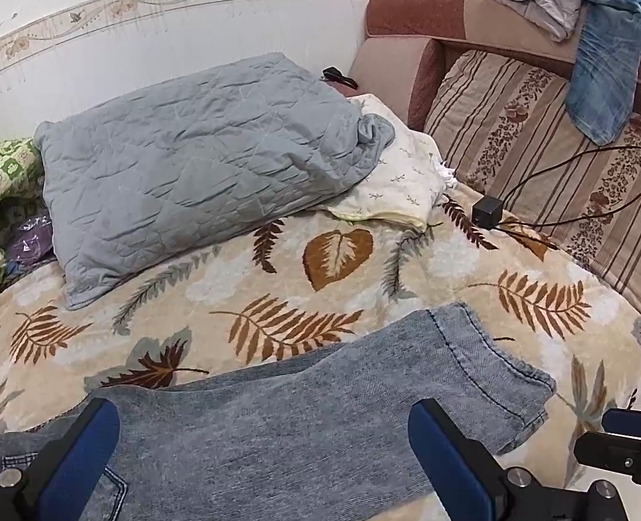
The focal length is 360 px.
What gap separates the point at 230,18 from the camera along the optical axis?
834 mm

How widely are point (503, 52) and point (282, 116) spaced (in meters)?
0.572

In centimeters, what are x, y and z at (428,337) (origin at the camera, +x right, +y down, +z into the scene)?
(11.4, 7.6, 35.4)

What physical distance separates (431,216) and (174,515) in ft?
2.014

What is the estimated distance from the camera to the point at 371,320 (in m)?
0.430

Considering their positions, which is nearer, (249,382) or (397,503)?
(397,503)

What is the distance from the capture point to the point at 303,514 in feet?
0.723

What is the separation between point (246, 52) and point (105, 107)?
0.494 m

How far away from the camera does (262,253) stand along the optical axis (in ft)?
1.889

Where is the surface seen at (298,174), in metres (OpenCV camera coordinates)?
(-0.035, -0.148, 0.606)

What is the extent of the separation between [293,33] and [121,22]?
0.501 metres

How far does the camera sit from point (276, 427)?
0.279 meters

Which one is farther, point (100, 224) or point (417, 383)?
point (100, 224)

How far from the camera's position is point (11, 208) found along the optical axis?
1.891ft

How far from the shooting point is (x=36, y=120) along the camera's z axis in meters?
0.672

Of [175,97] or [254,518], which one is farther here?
[175,97]

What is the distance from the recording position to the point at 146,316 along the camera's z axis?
1.496 feet

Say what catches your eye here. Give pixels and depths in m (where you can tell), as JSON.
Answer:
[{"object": "black charger", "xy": [488, 211], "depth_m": 0.595}, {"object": "leaf-patterned blanket", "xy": [321, 261], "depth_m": 0.547}, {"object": "striped cushion", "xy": [585, 179]}, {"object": "grey quilted pillow", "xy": [193, 162], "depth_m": 0.558}, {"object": "cream pillow", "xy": [397, 185], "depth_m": 0.624}]
